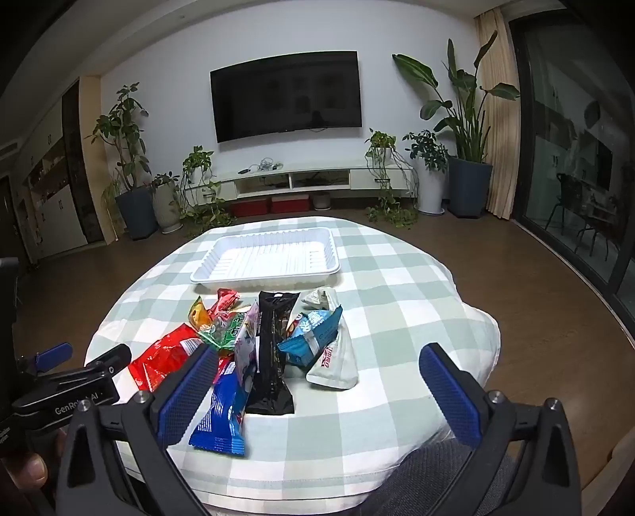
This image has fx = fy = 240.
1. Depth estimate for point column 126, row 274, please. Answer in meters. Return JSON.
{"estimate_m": 1.518}
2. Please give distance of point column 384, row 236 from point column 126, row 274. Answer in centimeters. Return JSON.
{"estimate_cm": 196.4}
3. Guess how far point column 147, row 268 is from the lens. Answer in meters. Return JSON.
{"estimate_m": 1.571}
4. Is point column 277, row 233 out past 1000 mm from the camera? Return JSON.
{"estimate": false}
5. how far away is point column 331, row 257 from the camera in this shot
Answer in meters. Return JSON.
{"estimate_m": 0.455}
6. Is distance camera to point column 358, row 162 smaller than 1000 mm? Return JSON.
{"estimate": false}
